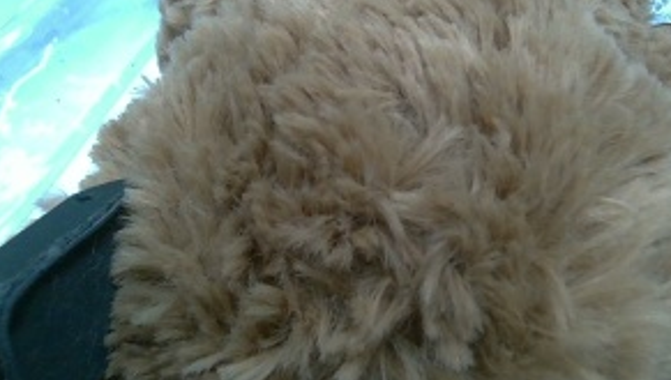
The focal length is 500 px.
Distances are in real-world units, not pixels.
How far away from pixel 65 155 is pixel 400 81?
215mm

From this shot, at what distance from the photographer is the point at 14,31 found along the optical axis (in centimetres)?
29.4

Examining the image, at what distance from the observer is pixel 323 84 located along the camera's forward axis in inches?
2.68

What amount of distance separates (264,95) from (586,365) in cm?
5.4

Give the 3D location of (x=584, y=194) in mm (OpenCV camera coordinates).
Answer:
(32, 1, 63)

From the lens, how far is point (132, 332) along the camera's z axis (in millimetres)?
74

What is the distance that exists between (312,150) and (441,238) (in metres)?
0.020

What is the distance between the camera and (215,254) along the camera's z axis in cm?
6.9

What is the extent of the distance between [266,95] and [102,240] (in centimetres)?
3.1

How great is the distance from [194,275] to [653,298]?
61 millimetres

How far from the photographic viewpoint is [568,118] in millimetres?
65

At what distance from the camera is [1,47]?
28.7cm

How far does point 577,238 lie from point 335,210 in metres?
0.031

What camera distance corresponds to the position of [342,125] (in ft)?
0.214

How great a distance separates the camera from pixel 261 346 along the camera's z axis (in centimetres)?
6.5

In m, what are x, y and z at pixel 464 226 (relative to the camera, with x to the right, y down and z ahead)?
(0.016, 0.004, 0.061)

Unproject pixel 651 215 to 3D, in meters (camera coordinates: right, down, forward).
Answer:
(0.043, 0.003, 0.066)

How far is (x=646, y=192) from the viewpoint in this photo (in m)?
0.067
